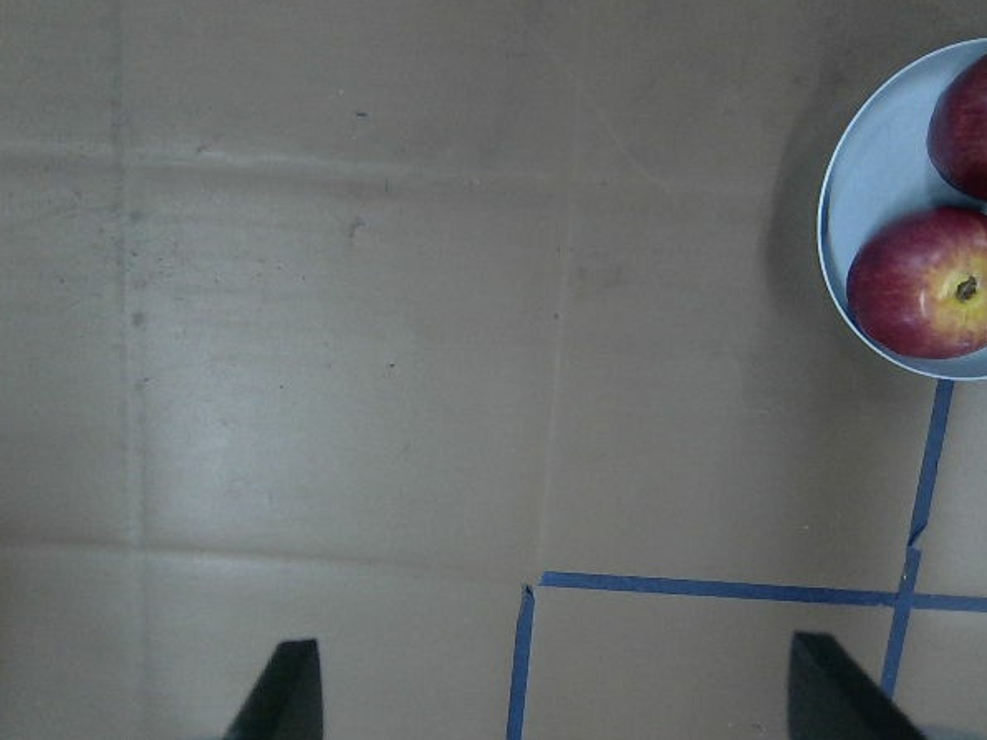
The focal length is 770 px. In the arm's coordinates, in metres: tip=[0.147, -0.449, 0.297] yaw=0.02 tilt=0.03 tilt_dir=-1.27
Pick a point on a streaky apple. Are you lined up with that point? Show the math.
Streaky apple: at (933, 285)
Where the gripper would land: (514, 411)
Error right in the picture ≈ 0.205 m
Error up in the picture ≈ 0.070 m
Picture right, in the arm's axes = (cos(yaw), sin(yaw)) = (cos(0.02), sin(0.02)) = (1.000, 0.020)
Picture up, in the arm's axes = (-sin(yaw), cos(yaw)) = (-0.020, 1.000)
Move = error right * picture right + error up * picture up = 0.205 * (1.000, 0.020) + 0.070 * (-0.020, 1.000) = (0.204, 0.074) m
New position = tip + move = (0.147, -0.449) + (0.204, 0.074) = (0.351, -0.375) m
Length of the move = sqrt(0.204^2 + 0.074^2) = 0.217 m
Lined up (within 0.02 m)? 0.217 >= 0.02, so no
